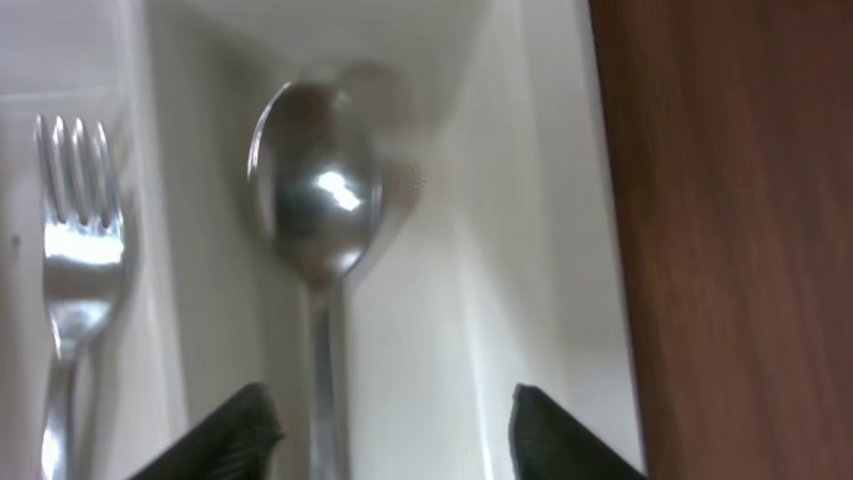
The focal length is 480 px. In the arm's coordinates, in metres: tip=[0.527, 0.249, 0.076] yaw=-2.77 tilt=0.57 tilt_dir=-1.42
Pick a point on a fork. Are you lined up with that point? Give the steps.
Fork: at (78, 267)
Going straight down, the gripper lands at: (359, 359)
Offset right in the picture ≈ -0.096 m
Offset up in the picture ≈ 0.031 m
Picture right, in the arm's axes = (cos(yaw), sin(yaw)) = (cos(-2.77), sin(-2.77)) = (-0.932, -0.363)
Picture up, in the arm's axes = (-sin(yaw), cos(yaw)) = (0.363, -0.932)
Move = offset right * picture right + offset up * picture up = -0.096 * (-0.932, -0.363) + 0.031 * (0.363, -0.932) = (0.101, 0.006) m
Target = tip + move = (0.527, 0.249) + (0.101, 0.006) = (0.628, 0.255) m
Length of the move = sqrt(0.101^2 + 0.006^2) = 0.101 m
Lined up (within 0.02 m)? 0.101 >= 0.02, so no
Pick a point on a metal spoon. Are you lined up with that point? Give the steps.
Metal spoon: at (316, 192)
Going straight down, the gripper lands at: (359, 359)
Offset right in the picture ≈ -0.017 m
Offset up in the picture ≈ 0.056 m
Picture right, in the arm's axes = (cos(yaw), sin(yaw)) = (cos(-2.77), sin(-2.77)) = (-0.932, -0.363)
Picture up, in the arm's axes = (-sin(yaw), cos(yaw)) = (0.363, -0.932)
Move = offset right * picture right + offset up * picture up = -0.017 * (-0.932, -0.363) + 0.056 * (0.363, -0.932) = (0.036, -0.046) m
Target = tip + move = (0.527, 0.249) + (0.036, -0.046) = (0.563, 0.203) m
Length of the move = sqrt(0.036^2 + (-0.046)^2) = 0.058 m
Lined up (within 0.02 m)? 0.058 >= 0.02, so no
